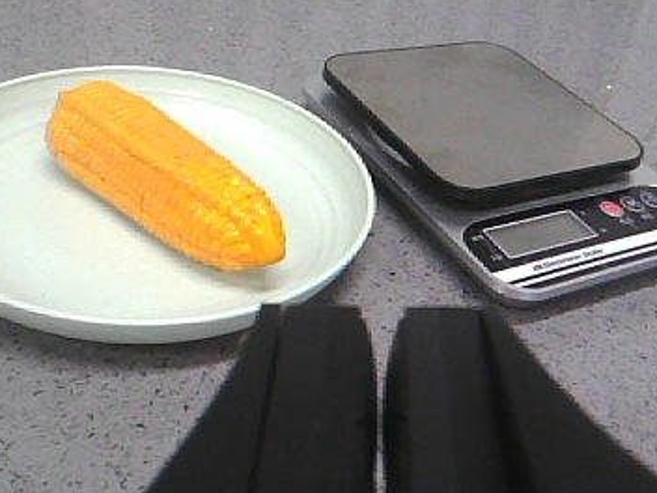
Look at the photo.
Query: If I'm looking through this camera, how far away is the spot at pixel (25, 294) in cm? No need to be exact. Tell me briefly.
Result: Depth: 36 cm.
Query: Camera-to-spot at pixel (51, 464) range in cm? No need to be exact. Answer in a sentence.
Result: I'd estimate 31 cm.
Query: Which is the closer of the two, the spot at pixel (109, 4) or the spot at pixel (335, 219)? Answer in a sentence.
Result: The nearer one is the spot at pixel (335, 219).
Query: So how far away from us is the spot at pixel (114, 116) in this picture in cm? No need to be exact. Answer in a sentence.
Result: The camera is 41 cm from the spot at pixel (114, 116).
